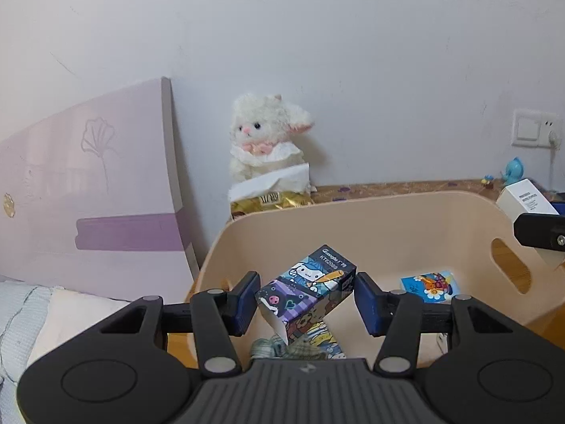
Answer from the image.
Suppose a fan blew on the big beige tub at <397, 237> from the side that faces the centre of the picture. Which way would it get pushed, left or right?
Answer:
right
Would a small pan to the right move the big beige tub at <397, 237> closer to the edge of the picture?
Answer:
no
